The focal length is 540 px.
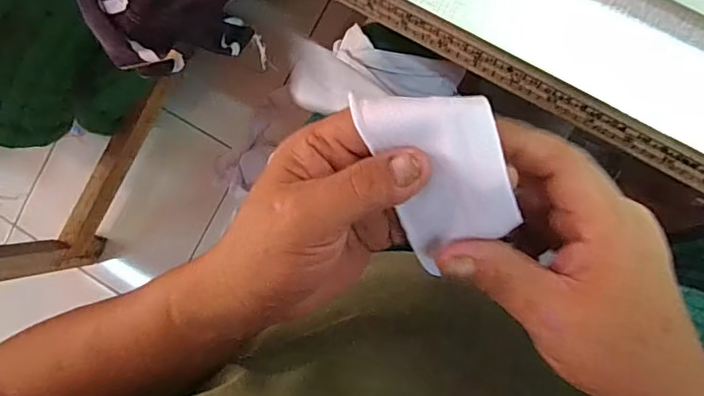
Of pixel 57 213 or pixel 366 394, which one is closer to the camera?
pixel 366 394

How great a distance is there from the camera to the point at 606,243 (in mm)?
230

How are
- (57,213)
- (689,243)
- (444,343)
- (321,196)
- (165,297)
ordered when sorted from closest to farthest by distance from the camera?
(321,196) < (165,297) < (444,343) < (689,243) < (57,213)

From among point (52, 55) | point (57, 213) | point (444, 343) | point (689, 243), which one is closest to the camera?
point (444, 343)

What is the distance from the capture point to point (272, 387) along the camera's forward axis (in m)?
0.270

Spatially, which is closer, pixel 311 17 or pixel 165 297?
pixel 165 297

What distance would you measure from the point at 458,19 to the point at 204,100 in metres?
0.949

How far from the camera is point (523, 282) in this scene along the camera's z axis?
0.244 meters

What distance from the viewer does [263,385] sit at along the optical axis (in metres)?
0.270

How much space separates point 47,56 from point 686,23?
107.1cm

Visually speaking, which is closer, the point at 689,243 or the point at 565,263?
the point at 565,263

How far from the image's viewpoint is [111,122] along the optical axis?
1032mm

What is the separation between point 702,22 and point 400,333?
0.241 m

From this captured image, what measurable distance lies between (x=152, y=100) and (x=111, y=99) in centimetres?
9.7

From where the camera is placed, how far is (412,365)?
302 millimetres

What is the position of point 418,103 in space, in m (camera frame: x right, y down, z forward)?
(0.029, -0.041, 0.234)

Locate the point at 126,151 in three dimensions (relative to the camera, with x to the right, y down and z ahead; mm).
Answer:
(-464, -95, 1115)

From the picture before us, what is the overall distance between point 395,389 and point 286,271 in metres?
0.097

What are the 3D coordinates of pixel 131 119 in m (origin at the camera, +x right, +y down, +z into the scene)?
(-0.438, -0.157, 1.077)

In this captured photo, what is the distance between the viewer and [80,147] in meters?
1.252

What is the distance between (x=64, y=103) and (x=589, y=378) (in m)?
1.125

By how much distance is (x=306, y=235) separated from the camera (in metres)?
0.233

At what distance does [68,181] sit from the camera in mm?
1263
